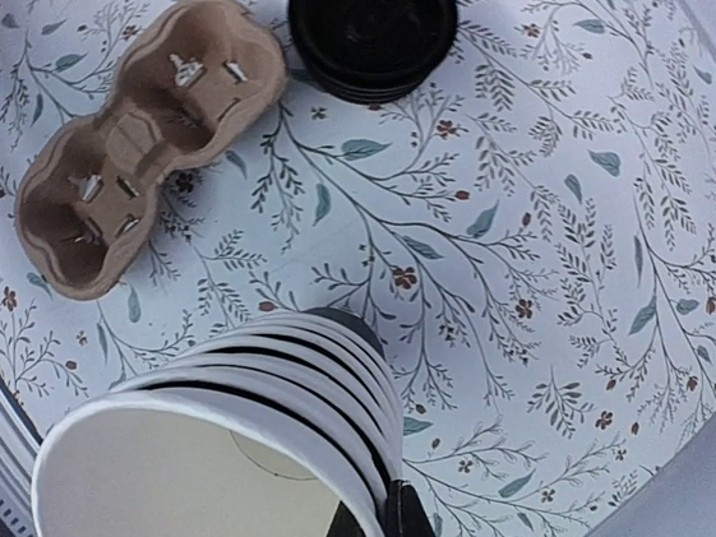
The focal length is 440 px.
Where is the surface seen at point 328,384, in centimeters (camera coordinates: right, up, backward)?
(-0.7, -2.9, -10.5)

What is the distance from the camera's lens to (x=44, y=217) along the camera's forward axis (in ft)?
0.813

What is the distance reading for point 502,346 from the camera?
295 mm

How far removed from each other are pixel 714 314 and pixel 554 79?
0.257 m

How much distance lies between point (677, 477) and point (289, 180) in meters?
0.446

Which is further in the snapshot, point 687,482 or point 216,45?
point 687,482

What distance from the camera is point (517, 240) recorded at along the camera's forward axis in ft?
0.954

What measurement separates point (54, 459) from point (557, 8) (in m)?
0.397

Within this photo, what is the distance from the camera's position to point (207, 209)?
0.280 metres

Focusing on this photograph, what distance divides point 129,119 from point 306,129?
11.6 centimetres

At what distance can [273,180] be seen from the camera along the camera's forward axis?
281 mm

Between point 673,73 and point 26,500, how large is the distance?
708 millimetres

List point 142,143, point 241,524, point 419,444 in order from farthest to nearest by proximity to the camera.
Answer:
point 419,444 → point 142,143 → point 241,524

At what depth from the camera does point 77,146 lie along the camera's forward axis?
0.241 metres

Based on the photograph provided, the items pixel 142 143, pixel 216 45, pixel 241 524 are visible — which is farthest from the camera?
pixel 216 45

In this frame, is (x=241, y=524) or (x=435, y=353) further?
(x=435, y=353)

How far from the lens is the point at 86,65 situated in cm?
26.9

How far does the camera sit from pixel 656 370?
30.3cm

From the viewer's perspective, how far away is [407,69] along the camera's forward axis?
0.205m

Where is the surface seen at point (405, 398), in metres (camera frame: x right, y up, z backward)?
(0.033, -0.091, -0.294)

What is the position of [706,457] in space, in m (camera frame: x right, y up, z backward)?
(0.352, -0.190, -0.312)

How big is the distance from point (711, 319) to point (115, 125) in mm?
501
